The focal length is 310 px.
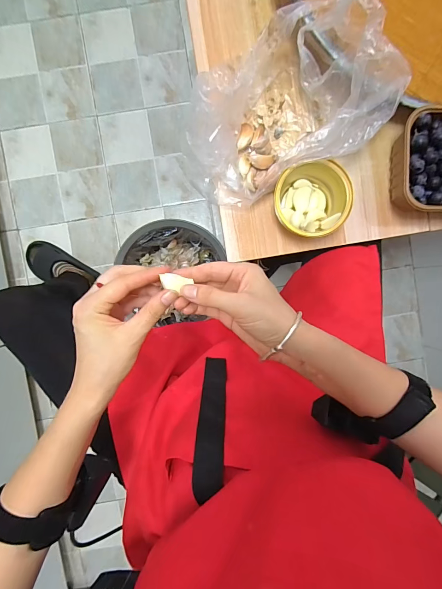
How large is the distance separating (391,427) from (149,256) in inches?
25.76

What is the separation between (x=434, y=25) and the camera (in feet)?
1.252

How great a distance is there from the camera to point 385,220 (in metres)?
0.452

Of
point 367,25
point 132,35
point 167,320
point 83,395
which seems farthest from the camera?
point 132,35

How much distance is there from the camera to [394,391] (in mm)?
261

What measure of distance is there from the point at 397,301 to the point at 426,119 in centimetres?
72.5

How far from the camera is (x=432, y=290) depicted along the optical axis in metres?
0.882

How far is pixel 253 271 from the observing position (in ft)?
0.920

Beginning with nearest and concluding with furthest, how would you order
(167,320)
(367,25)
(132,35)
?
(367,25) < (167,320) < (132,35)

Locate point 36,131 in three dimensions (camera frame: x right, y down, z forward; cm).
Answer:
(-56.8, -50.1, 96.6)

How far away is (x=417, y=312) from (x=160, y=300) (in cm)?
94.8

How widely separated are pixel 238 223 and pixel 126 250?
349 mm

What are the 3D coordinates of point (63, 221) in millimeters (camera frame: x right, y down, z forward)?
(-488, -226, 972)

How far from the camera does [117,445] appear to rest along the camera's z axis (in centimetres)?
43.4

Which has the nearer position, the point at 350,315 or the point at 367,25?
the point at 367,25

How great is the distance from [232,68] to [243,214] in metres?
0.175

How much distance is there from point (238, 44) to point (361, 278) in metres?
0.367

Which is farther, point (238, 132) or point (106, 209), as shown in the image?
point (106, 209)

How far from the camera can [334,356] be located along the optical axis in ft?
0.859

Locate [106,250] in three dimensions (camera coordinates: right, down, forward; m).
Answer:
(-0.351, -0.134, 0.955)

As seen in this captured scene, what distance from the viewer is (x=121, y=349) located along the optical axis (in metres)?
0.259

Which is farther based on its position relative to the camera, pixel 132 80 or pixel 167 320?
pixel 132 80

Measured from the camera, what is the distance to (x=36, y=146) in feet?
3.178
